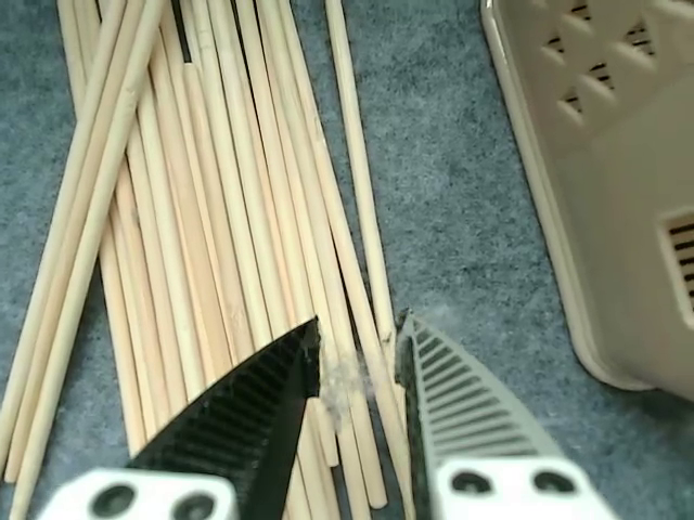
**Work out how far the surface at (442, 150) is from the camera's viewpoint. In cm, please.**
Depth: 15.6 cm.

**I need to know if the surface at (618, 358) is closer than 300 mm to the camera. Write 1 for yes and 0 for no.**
1

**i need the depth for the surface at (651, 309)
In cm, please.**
It's 11.5 cm away.

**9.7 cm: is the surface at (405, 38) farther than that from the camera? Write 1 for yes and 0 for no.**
1

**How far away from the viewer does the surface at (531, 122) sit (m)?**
It's about 0.150 m away.

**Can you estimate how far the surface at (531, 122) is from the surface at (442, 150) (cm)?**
Roughly 2.7 cm in a straight line.

